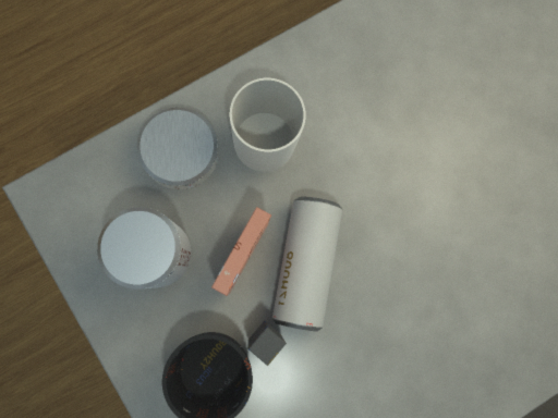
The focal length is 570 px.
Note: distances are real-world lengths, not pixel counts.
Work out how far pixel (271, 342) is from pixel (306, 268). approx. 8.6cm
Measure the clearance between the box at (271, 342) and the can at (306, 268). approx. 0.6cm
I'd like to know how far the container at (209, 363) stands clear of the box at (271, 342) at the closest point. approx. 0.5cm
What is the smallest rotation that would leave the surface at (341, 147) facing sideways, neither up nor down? approx. 90°
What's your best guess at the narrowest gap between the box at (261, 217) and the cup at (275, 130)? approx. 5.2cm
